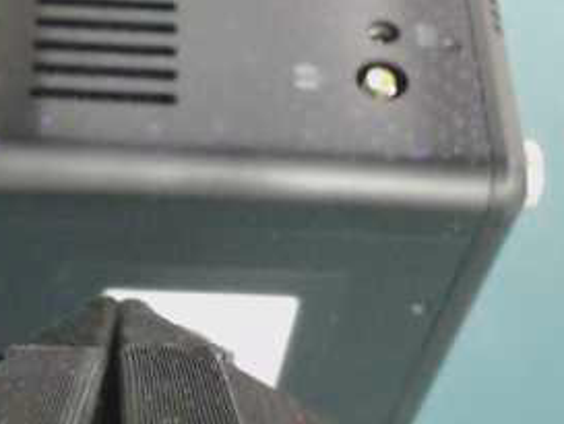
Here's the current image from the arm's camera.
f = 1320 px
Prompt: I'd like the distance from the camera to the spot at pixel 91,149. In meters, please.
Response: roughly 0.253 m

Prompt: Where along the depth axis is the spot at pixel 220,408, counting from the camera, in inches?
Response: roughly 4.4 in

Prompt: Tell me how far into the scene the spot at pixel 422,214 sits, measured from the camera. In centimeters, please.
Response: roughly 26.5 cm

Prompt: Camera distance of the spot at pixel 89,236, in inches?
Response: roughly 10.4 in

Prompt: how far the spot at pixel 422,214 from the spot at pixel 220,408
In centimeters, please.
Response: roughly 15.9 cm

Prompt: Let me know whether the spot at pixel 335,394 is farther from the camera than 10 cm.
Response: yes

